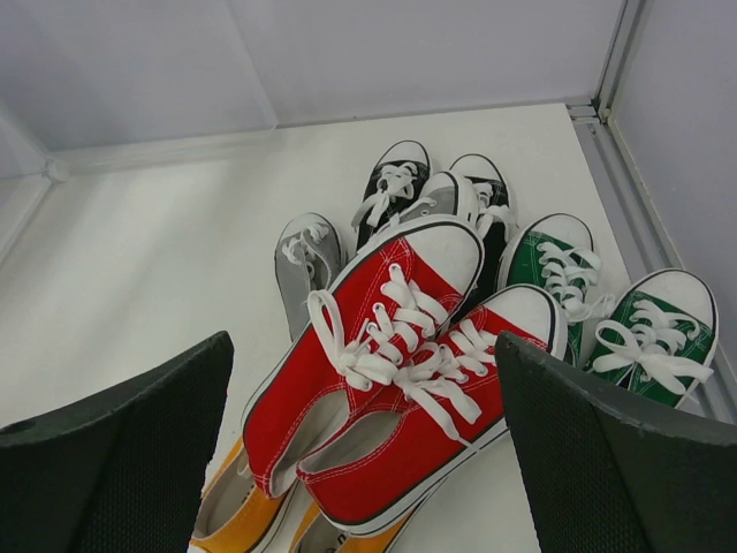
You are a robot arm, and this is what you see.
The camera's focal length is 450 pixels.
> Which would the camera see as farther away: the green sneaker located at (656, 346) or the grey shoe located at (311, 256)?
grey shoe
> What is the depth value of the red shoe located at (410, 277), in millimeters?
343
